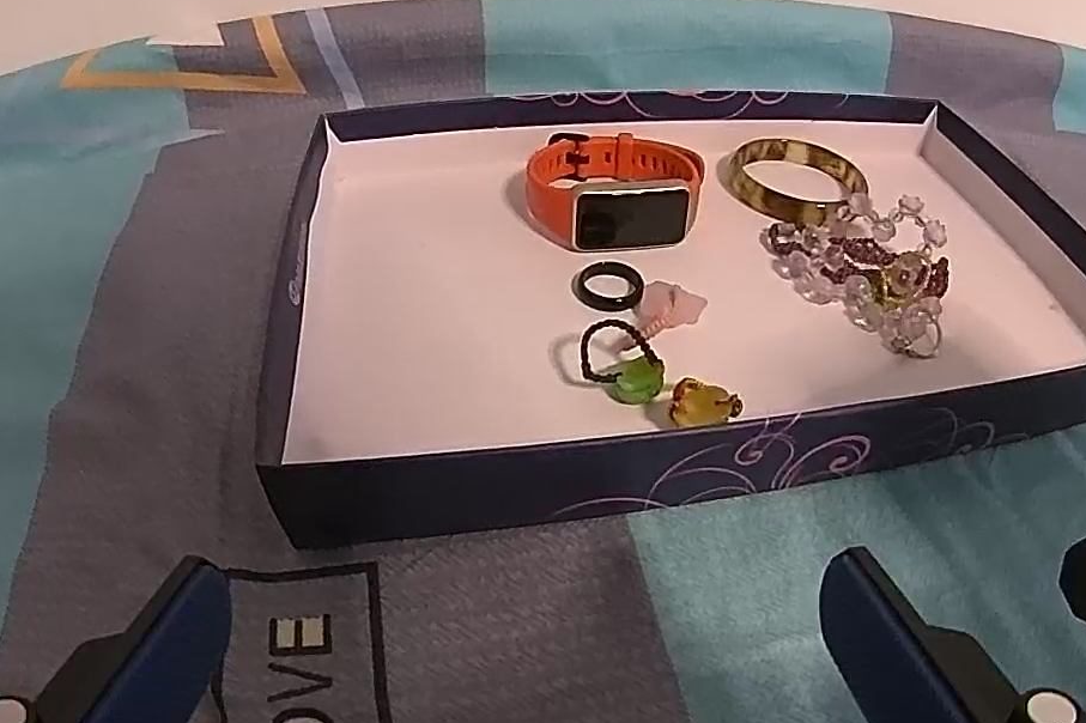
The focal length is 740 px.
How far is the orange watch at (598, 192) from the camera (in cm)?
26.5
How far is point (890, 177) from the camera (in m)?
0.31
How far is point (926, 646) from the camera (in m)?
0.07
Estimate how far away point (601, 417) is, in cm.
20.5
